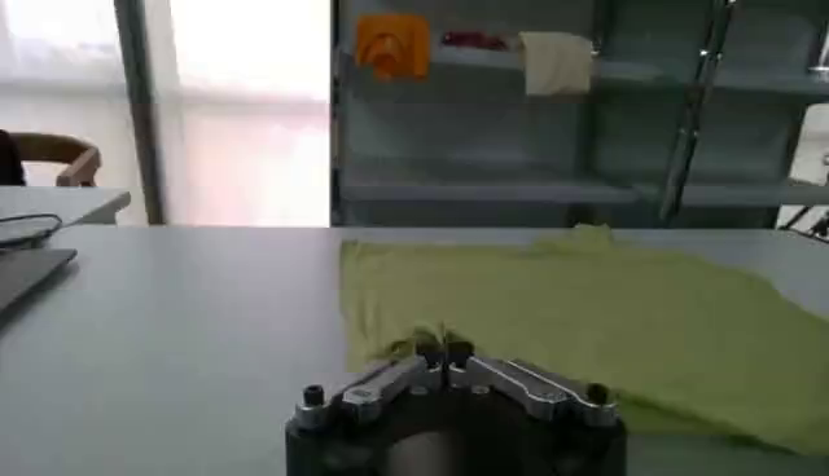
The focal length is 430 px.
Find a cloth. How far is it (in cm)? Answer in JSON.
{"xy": [557, 52], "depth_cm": 112.2}
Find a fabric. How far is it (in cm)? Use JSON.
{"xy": [393, 35], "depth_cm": 102.4}
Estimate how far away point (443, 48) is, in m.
1.084
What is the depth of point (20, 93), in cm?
147.1
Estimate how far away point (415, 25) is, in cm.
104.4
